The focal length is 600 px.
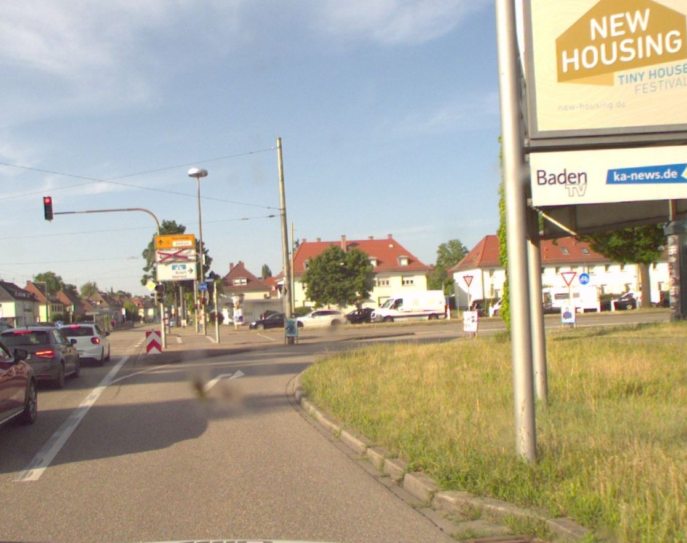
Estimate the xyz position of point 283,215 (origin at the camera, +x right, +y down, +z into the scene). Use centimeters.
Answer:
(-313, -262, 2894)

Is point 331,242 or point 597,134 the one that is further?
point 331,242

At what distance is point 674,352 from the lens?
14854 mm

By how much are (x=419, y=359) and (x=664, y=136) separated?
414 inches

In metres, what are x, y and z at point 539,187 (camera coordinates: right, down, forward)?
(1.62, -0.71, 5.78)

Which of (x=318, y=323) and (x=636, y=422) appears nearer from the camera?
(x=636, y=422)

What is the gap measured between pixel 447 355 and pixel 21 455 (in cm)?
1263

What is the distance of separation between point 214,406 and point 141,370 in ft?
25.7

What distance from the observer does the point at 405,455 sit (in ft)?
19.6

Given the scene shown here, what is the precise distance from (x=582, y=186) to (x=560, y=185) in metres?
0.18

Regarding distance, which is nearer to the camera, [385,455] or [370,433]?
[385,455]

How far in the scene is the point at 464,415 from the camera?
25.6ft

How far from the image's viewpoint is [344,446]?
22.9 feet

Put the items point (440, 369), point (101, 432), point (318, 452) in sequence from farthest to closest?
point (440, 369) > point (101, 432) > point (318, 452)

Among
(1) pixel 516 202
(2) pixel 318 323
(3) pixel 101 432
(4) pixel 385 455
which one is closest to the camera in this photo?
(1) pixel 516 202

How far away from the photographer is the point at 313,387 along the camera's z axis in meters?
10.6

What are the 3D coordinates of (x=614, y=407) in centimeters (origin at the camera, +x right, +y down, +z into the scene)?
(323, 170, 823)

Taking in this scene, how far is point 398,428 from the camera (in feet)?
22.3

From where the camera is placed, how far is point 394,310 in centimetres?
4902

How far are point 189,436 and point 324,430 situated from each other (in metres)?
1.79

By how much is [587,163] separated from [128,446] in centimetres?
553

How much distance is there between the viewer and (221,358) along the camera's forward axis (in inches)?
804

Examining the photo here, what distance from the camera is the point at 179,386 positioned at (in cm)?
1276
